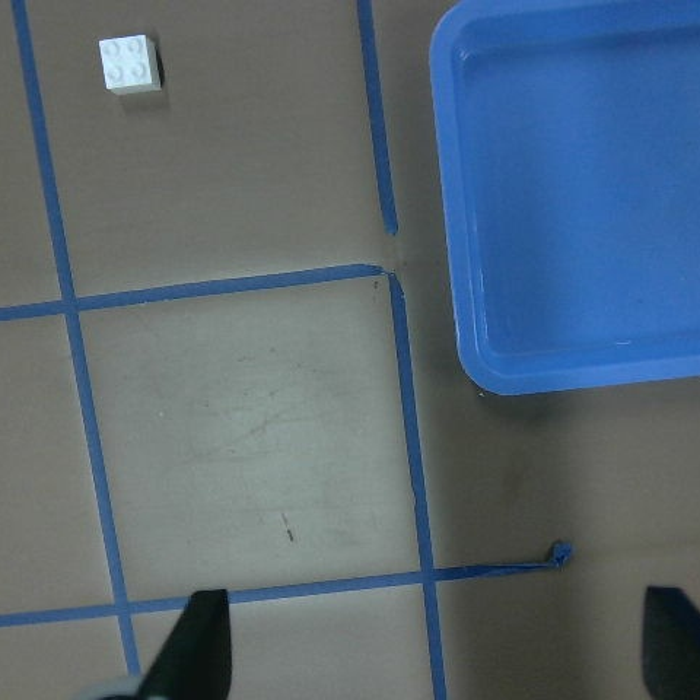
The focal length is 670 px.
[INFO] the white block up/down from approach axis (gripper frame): 229 millimetres up
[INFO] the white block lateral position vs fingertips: 193 millimetres left
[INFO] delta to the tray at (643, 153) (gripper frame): 171 millimetres right, then 165 millimetres up, then 340 millimetres forward
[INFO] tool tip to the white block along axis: 335 millimetres
